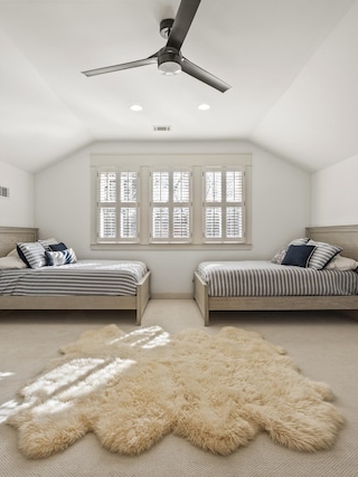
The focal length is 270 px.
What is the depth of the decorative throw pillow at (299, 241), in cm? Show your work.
Edges: (288, 243), (308, 242)
Real span ≈ 29.8 cm
Span in the image = √((308 - 288)² + (243 - 242)²) = 20 px
Depth = focal length · real span / span in the image = 270 · 29.8 / 20 = 402.3 cm
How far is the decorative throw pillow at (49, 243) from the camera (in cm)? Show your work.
Edges: (39, 243), (58, 241)
Real span ≈ 28.8 cm
Span in the image = √((58 - 39)² + (243 - 241)²) = 19 px
Depth = focal length · real span / span in the image = 270 · 28.8 / 19 = 409.3 cm
